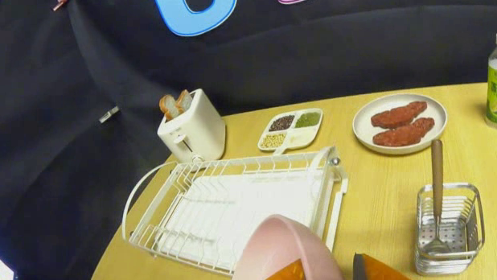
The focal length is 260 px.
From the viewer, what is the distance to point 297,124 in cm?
64.4

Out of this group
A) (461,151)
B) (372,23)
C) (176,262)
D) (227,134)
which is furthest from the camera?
(227,134)

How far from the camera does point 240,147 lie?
719mm

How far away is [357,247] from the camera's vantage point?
0.32 m

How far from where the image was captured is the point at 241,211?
0.51 metres

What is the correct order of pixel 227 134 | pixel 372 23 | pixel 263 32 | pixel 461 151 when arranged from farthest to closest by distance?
pixel 227 134 → pixel 263 32 → pixel 372 23 → pixel 461 151

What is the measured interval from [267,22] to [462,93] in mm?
566

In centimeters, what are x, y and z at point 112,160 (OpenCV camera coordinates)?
(-66.1, 9.2, 113.1)

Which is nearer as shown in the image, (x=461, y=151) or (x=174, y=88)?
(x=461, y=151)

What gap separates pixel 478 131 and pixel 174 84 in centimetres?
96.7

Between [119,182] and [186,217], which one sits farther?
[119,182]

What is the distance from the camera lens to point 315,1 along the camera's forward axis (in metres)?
0.60

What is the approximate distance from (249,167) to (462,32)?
0.70 meters

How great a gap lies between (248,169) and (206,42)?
19.66 inches

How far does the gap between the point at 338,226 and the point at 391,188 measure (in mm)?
114

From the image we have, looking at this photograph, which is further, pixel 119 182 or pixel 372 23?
pixel 119 182

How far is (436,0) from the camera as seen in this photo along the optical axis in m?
0.46

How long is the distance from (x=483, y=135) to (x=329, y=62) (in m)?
0.48

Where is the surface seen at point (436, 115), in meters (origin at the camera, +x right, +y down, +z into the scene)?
(0.372, -0.063, 0.429)

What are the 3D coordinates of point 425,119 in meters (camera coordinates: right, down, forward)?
(0.340, -0.049, 0.428)

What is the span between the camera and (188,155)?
2.230 feet

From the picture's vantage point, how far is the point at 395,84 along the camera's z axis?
0.66 meters

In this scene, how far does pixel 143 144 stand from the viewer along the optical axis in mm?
1258
